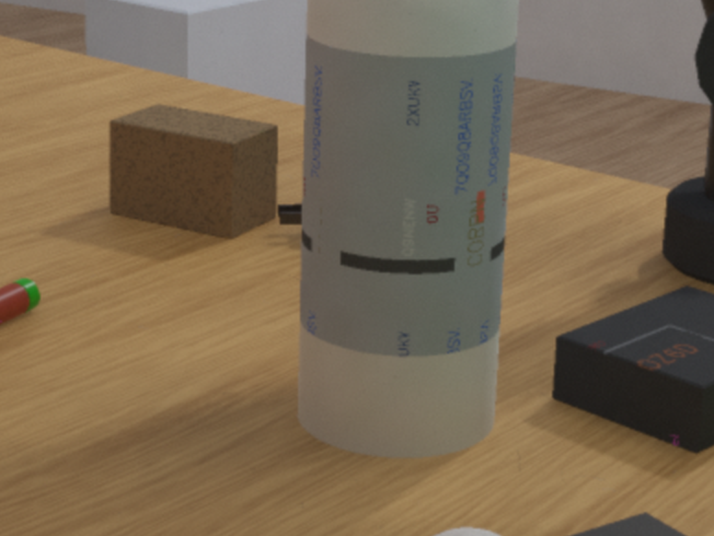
Query: Find the depth of point (278, 306). Round it. Reply in plain English.
Result: Roughly 81 cm from the viewpoint.
Query: The box at (690, 367) — depth? Round it. Reply in plain English.
Result: Estimated at 69 cm.
Query: depth of point (460, 393)
Round it. Reply in plain English.
Result: I'd say 67 cm.
Query: What's the length of the vector from the box at (690, 367) to point (140, 17)? Round it. Reply in plain English.
Result: Looks like 216 cm.
Query: what is distance of point (418, 325) to the camera
Round it. Reply in plain English.
Result: About 65 cm from the camera.
